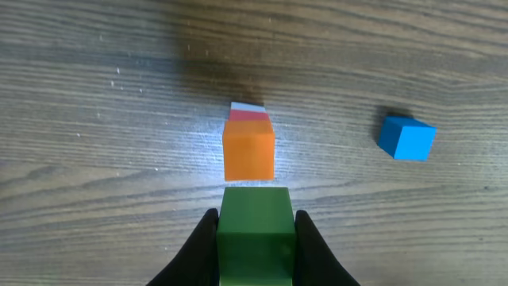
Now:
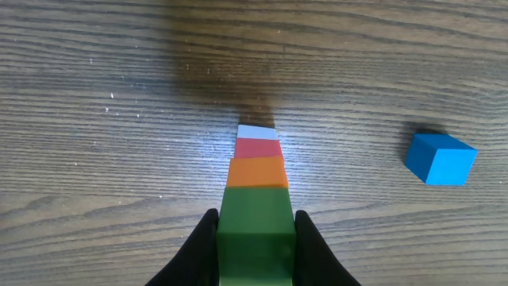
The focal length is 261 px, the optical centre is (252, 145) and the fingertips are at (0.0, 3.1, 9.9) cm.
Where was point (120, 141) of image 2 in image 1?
[122, 114]
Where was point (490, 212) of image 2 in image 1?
[452, 192]
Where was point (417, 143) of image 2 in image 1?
[388, 124]
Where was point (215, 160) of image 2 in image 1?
[209, 135]
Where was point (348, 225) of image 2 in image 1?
[329, 201]
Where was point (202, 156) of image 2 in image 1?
[197, 131]
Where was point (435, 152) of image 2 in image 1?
[401, 130]
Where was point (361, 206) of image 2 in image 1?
[340, 184]
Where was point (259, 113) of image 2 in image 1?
[251, 92]
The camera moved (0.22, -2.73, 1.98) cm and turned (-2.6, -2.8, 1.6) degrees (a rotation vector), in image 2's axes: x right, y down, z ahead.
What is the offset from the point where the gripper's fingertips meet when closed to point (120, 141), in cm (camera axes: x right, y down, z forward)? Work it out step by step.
In image 1: (122, 114)
Lens distortion: small
Without the rotation = (122, 114) rotated by (2.6, 2.8, -1.6) degrees = (136, 106)
Disparity in y = 106 − 141 = -35 px
Pixels from centre = 106 − 145 = -39 px
Depth = (focal length × move down − pixels from centre × move ahead) ÷ disparity = (261 × (-2.73) − (-39) × 1.98) ÷ (-35) = (-712.53 − (-77.22)) ÷ (-35) = -635.31 ÷ (-35) = 18.2 cm
Right of the camera = (x − centre x) × depth ÷ focal length = (120 − 252) × 18.2 ÷ 261 = -9.2 cm
Down from the camera = (y − centre y) × depth ÷ focal length = (141 − 145) × 18.2 ÷ 261 = -0.3 cm
From the fingertips = (right, down, depth) − fingertips = (-9.2, -0.3, 18.2) − (0.0, 3.1, 9.9) = (-9.2, -3.4, 8.3) cm
Would closing now pinch that exact spot? no
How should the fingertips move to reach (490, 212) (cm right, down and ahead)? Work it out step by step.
In image 1: (452, 192)
Lens distortion: small
Without the rotation = (452, 192) rotated by (2.6, 2.8, -1.6) degrees = (473, 176)
Disparity in y = 176 − 212 = -36 px
Pixels from centre = 176 − 145 = 31 px
Depth = (focal length × move down − pixels from centre × move ahead) ÷ disparity = (261 × (-2.73) − 31 × 1.98) ÷ (-36) = (-712.53 − 61.38) ÷ (-36) = -773.91 ÷ (-36) = 21.5 cm
Right of the camera ≈ 19.8 cm
Down from the camera ≈ 5.5 cm
From the fingertips = (right, down, depth) − fingertips = (19.8, 5.5, 21.5) − (0.0, 3.1, 9.9) = (19.8, 2.4, 11.6) cm
Would closing now pinch that exact spot? no
